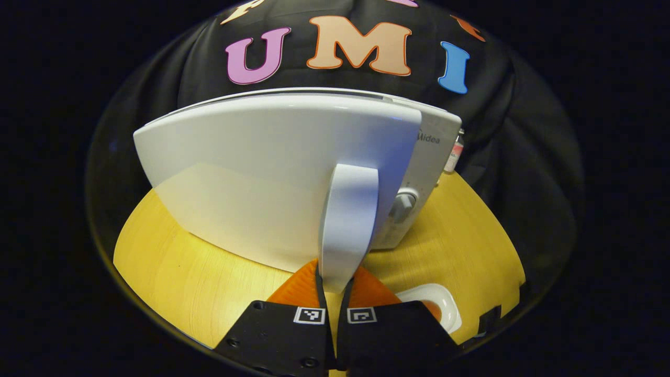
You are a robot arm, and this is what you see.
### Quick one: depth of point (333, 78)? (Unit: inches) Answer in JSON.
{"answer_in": 17.3}

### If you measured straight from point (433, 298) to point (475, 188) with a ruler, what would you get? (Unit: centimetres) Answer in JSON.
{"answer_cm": 81.2}

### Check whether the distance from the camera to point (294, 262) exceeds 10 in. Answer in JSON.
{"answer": false}

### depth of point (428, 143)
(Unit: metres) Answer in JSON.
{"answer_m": 0.122}

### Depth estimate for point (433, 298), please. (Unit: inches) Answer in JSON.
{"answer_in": 6.8}

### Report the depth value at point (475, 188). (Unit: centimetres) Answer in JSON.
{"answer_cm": 66.9}

